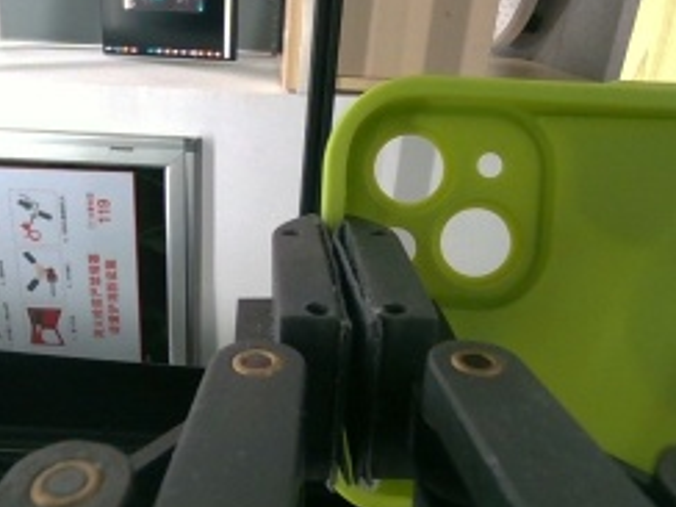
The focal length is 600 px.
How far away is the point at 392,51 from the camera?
1.234 m

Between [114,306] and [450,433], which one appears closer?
[450,433]

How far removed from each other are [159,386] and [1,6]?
4.119 feet

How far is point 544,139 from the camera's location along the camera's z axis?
0.392 ft

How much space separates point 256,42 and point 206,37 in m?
0.363

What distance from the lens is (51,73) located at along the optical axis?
4.006ft

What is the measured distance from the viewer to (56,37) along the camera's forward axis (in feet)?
5.475

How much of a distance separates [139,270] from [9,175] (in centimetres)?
34.0

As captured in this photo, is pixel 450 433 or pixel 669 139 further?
pixel 669 139

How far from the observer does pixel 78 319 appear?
133.5cm

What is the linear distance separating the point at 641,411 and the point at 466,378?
0.084 meters

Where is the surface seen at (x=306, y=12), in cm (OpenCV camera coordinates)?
(-6.5, -47.2, 115.9)

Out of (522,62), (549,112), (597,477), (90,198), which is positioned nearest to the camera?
(597,477)

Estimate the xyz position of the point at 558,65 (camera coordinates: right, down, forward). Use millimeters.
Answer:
(579, -504, 1657)

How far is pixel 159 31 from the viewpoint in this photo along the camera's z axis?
1.523m

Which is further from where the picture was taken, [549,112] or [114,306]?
[114,306]

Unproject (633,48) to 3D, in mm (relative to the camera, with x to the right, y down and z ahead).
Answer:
(150, -106, 324)

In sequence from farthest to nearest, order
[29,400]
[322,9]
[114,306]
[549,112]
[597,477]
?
[114,306] > [29,400] > [322,9] > [549,112] > [597,477]

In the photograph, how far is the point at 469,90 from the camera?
112 mm

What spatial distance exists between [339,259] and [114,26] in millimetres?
1636

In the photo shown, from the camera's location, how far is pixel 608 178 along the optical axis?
0.395 ft

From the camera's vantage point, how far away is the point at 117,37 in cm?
151.7

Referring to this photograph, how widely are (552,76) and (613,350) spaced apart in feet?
5.078
